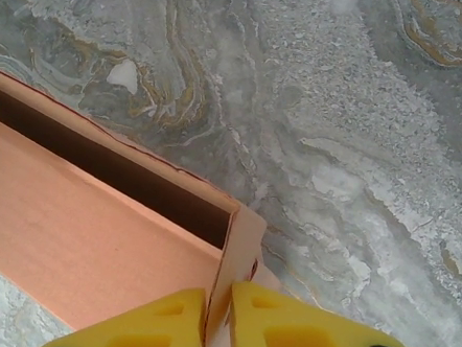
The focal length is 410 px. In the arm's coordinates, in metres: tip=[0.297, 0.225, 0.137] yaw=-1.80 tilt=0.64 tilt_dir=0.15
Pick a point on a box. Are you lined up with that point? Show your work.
Box: pixel (98, 227)
Going straight down, the gripper lands at: (279, 251)
Error right in the picture ≈ -0.040 m
Error up in the picture ≈ 0.017 m
Picture right, in the arm's axes = (cos(yaw), sin(yaw)) = (cos(-1.80), sin(-1.80)) = (-0.227, -0.974)
Picture up, in the arm's axes = (-sin(yaw), cos(yaw)) = (0.974, -0.227)
Move = error right × picture right + error up × picture up = -0.040 × (-0.227, -0.974) + 0.017 × (0.974, -0.227) = (0.026, 0.035) m
Goal = tip + move = (0.297, 0.225) + (0.026, 0.035) = (0.323, 0.260) m
Length of the move = √(0.026² + 0.035²) = 0.044 m
Lined up (within 0.02 m)? 0.044 ≥ 0.02, so no
